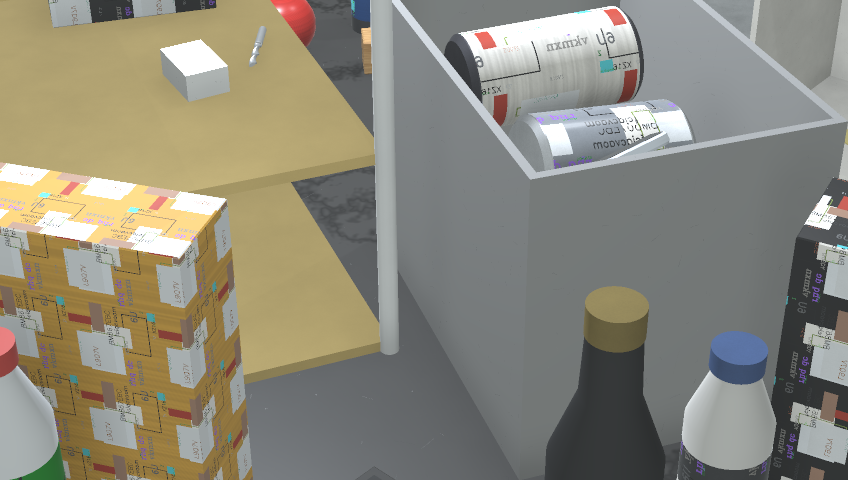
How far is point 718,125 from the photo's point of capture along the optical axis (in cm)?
102.1

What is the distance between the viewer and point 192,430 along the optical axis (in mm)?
828

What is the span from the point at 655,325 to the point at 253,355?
29.0 centimetres

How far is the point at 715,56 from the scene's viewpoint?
3.305 feet

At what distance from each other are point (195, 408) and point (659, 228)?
285 mm

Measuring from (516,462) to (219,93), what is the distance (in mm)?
329

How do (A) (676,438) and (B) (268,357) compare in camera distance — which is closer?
(A) (676,438)

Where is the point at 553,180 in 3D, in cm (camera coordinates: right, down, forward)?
(7.2, -3.3, 83.2)

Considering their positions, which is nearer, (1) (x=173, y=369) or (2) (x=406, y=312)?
(1) (x=173, y=369)

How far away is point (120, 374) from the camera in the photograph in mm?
822

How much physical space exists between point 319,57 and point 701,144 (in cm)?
65.8

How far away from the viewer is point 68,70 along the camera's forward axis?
107.6 centimetres

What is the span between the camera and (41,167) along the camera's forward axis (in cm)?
96.1

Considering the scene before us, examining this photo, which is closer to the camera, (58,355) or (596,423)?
(596,423)

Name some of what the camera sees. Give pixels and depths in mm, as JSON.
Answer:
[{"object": "bottle", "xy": [729, 415], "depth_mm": 801}]

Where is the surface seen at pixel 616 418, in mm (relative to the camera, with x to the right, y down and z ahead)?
(93, 86, 725)

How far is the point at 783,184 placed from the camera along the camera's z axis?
88.8 centimetres

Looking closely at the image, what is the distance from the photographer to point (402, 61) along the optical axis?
102.7cm
